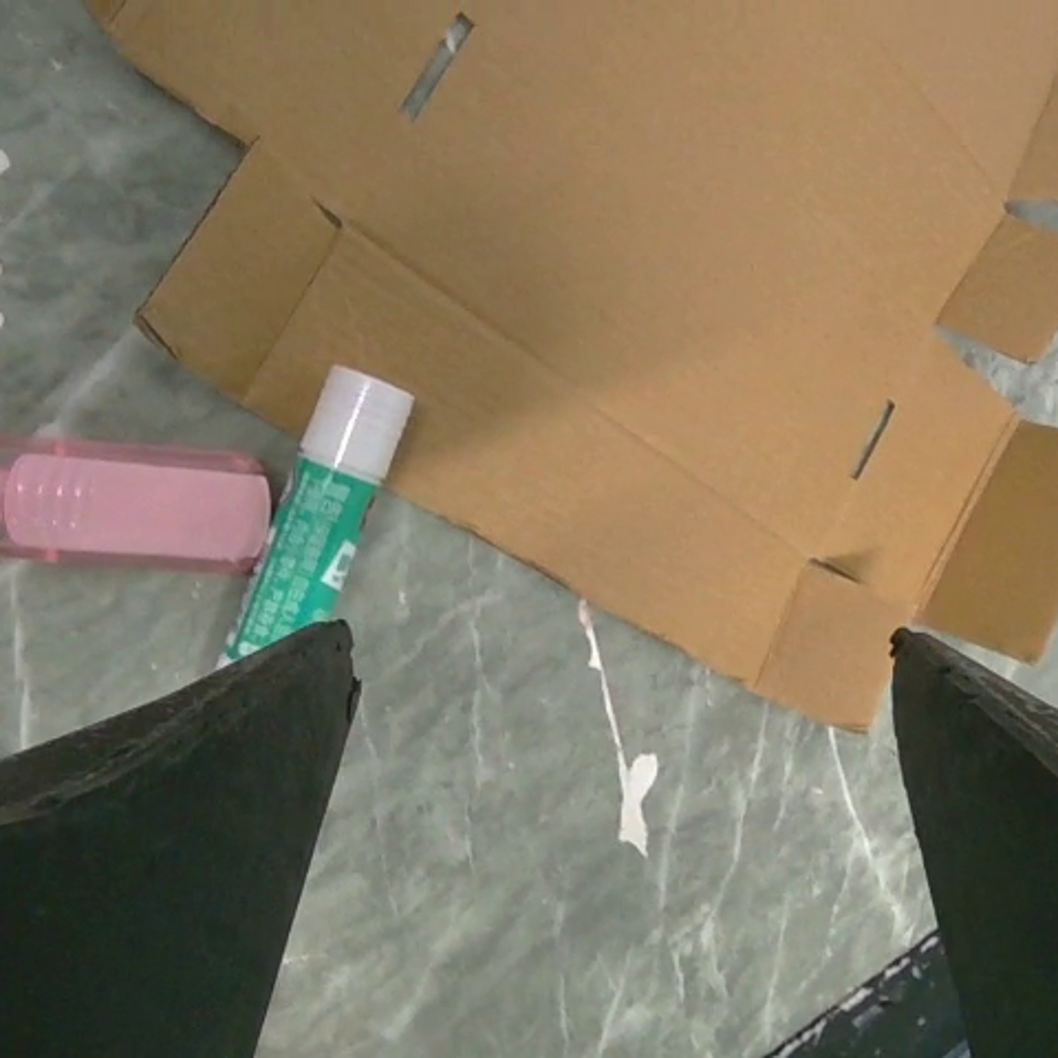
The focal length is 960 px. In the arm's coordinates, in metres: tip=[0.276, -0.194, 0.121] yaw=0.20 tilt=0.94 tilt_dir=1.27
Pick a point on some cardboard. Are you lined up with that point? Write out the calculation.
Cardboard: pixel (629, 219)
Spot straight below the gripper: (395, 563)
Error right in the image ≈ 0.065 m
Error up in the image ≈ 0.092 m
Image right, in the arm's axes = (cos(yaw), sin(yaw)) = (cos(0.20), sin(0.20)) = (0.980, 0.199)
Image up, in the arm's axes = (-sin(yaw), cos(yaw)) = (-0.199, 0.980)
Move = error right × image right + error up × image up = 0.065 × (0.980, 0.199) + 0.092 × (-0.199, 0.980) = (0.045, 0.103) m
Target = tip + move = (0.276, -0.194) + (0.045, 0.103) = (0.321, -0.091) m
Length of the move = √(0.045² + 0.103²) = 0.112 m
Lined up (within 0.02 m)? 0.112 ≥ 0.02, so no
